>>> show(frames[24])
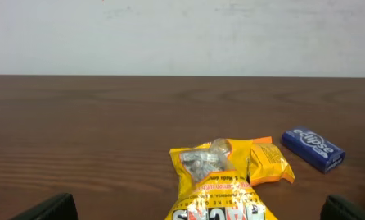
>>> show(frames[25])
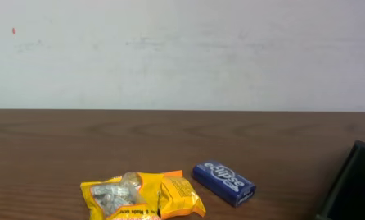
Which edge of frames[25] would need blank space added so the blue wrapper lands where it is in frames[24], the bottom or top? bottom
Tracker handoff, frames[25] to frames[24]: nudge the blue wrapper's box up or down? up
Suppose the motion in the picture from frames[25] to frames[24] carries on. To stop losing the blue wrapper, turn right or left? right
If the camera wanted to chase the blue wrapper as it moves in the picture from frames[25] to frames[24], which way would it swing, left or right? right
